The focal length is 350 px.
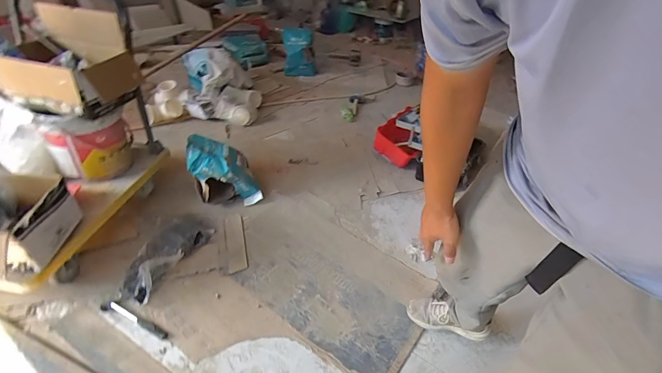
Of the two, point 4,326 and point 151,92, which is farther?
point 151,92

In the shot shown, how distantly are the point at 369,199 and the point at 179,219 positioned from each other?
2.865 feet

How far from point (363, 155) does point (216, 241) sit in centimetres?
97.9

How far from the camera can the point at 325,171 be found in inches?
73.53

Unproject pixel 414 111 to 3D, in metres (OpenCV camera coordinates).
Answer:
(0.450, -0.402, 1.856)

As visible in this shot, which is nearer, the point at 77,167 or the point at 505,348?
the point at 505,348

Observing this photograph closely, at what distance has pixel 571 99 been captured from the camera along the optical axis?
0.736 ft

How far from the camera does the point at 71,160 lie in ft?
4.239

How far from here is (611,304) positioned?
16.76 inches

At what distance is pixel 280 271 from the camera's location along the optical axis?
1335 millimetres

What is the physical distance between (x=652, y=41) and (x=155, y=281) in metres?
1.384

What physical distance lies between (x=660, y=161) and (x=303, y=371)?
106.1cm

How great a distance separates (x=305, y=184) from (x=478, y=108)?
1.337m

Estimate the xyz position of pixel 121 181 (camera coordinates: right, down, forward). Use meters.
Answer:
(-0.858, -0.019, 1.421)

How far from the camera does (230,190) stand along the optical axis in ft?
5.114

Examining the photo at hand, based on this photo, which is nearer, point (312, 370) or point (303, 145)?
point (312, 370)

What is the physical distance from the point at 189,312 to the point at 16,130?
36.17 inches

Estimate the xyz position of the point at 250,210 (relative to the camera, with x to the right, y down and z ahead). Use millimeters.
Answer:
(-364, 109, 1558)

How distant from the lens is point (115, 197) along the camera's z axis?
1.376 m

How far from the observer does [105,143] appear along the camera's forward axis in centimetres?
132.7

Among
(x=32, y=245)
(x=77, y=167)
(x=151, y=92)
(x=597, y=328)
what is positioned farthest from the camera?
(x=151, y=92)

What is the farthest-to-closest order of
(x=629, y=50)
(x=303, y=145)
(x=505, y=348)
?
1. (x=303, y=145)
2. (x=505, y=348)
3. (x=629, y=50)

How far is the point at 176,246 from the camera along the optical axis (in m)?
1.326
